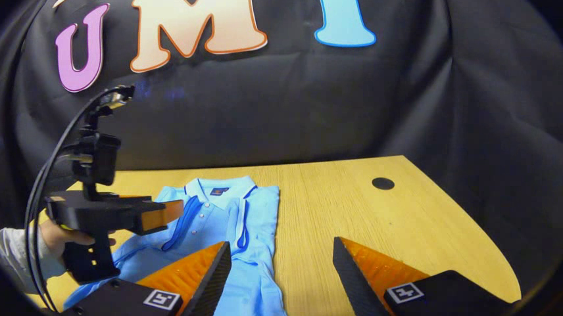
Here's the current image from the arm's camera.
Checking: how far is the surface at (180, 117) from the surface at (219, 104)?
Approx. 0.111 metres

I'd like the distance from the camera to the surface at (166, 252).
Approx. 0.270 metres

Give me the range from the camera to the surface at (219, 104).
Approx. 0.481 metres

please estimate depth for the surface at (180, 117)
Approx. 0.484 metres

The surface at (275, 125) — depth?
Approx. 0.524 metres

